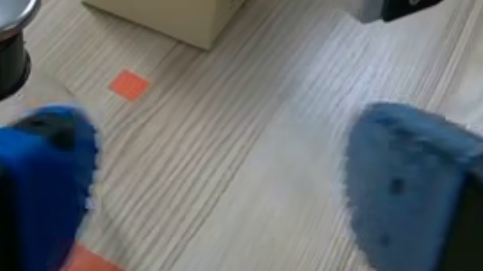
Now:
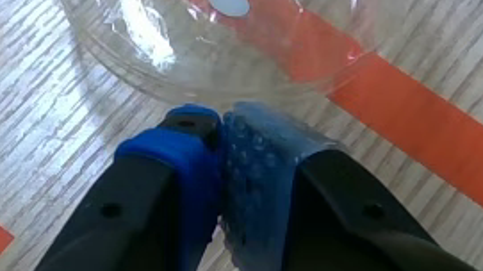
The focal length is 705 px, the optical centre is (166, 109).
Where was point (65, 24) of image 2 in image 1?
out of view
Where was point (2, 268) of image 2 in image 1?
out of view
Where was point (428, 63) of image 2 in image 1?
[119, 253]
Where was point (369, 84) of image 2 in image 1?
[87, 269]
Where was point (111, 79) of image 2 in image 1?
out of view
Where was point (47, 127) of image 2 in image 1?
out of view
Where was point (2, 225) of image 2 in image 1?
out of view
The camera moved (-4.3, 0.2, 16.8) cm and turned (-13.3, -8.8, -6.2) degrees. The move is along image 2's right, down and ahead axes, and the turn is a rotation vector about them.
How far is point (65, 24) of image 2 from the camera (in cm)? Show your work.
Same point in image 1: out of view, so can't triangulate
Depth by eye: about 19.7 cm
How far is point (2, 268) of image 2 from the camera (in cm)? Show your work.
Same point in image 1: out of view, so can't triangulate
Depth by eye: about 16.6 cm
